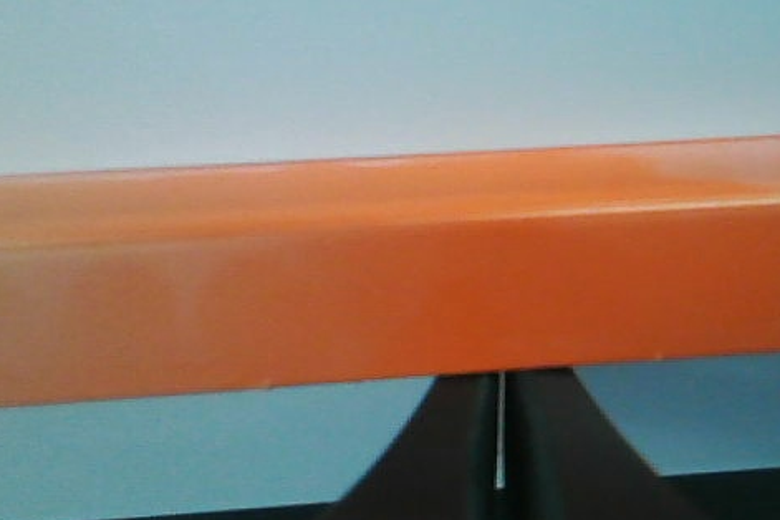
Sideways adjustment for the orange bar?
0.002 meters to the right.

